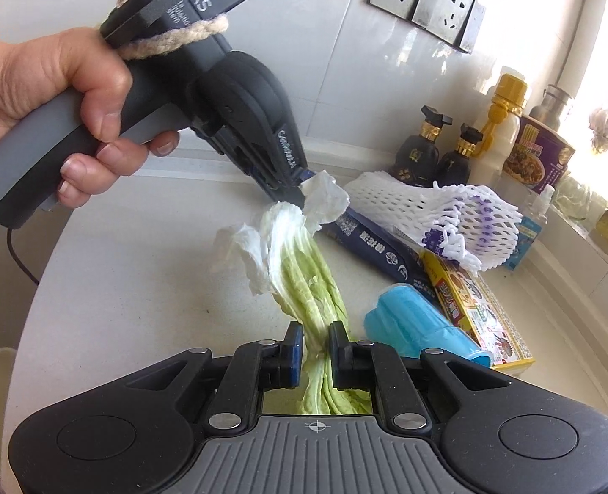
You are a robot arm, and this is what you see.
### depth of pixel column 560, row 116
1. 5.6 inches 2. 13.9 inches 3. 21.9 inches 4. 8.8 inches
2. 13.9 inches

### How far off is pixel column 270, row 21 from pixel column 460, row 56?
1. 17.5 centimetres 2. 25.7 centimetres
2. 25.7 centimetres

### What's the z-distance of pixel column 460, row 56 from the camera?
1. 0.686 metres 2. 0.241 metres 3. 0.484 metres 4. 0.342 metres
4. 0.342 metres

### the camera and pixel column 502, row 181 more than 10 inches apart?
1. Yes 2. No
1. Yes

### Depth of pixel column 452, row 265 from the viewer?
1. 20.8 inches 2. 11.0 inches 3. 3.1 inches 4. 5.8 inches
2. 11.0 inches

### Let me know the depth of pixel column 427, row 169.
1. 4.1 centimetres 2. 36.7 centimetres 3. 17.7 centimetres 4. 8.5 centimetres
2. 36.7 centimetres

